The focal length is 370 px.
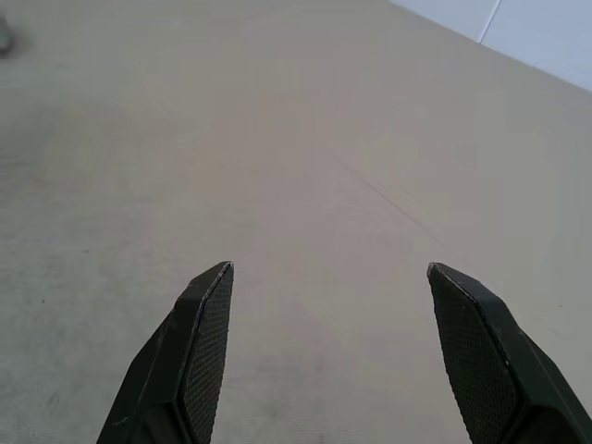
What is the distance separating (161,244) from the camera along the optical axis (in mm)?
208

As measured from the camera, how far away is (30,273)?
193mm

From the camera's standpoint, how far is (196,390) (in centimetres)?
7.0

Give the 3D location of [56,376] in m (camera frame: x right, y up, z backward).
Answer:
(-0.107, -0.071, -0.162)

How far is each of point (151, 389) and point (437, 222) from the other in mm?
222

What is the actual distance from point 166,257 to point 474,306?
0.547 ft

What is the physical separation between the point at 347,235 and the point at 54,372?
16.8 cm

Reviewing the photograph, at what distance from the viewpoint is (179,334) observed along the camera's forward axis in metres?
0.07

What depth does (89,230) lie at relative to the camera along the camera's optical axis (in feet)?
0.69

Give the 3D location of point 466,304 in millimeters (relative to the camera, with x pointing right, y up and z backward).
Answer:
(40, -19, -82)

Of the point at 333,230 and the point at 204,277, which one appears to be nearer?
the point at 204,277

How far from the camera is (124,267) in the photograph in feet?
0.65

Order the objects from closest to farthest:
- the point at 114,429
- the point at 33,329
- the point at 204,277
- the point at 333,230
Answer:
the point at 114,429 → the point at 204,277 → the point at 33,329 → the point at 333,230

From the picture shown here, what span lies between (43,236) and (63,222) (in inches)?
0.51

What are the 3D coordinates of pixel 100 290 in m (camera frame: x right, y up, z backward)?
(-0.101, -0.037, -0.190)

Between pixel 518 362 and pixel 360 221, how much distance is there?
173mm

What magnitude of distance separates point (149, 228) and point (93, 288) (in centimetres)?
4.5

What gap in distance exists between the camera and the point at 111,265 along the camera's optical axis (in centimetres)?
19.9

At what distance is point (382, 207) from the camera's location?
9.77 inches

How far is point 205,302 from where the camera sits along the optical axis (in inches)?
3.19

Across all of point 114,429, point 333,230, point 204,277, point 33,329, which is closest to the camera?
point 114,429

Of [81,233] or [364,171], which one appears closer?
[81,233]

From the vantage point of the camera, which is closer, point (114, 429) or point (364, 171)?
point (114, 429)
